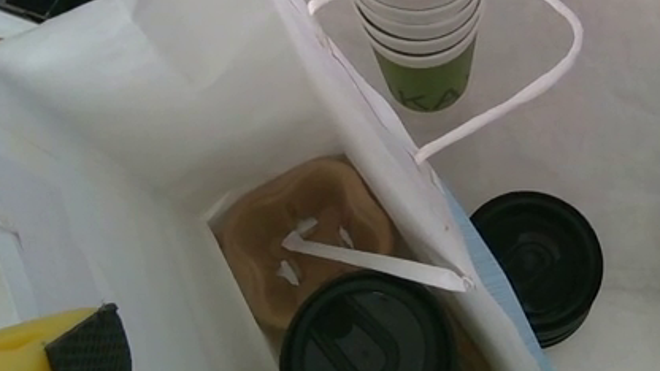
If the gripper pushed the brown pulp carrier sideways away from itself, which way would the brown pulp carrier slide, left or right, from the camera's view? Left
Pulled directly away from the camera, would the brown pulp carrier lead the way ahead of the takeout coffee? Yes
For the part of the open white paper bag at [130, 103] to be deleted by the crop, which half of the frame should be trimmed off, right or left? Left
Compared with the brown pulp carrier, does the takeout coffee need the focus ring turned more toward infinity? No
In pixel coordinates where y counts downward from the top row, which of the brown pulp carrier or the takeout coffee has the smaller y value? The brown pulp carrier
